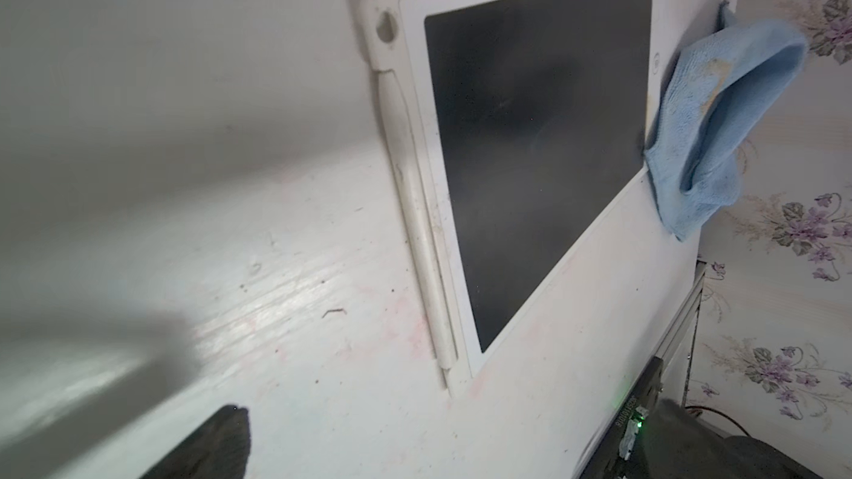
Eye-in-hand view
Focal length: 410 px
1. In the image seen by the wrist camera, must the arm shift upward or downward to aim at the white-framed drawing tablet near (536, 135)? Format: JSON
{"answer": "up"}
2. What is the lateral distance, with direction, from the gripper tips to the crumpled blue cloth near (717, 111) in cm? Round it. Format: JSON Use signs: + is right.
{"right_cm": 27}
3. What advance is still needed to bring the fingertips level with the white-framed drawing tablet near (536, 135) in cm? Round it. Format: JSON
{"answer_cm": 13}
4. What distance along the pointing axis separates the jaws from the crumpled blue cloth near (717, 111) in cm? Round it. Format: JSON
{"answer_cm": 34}
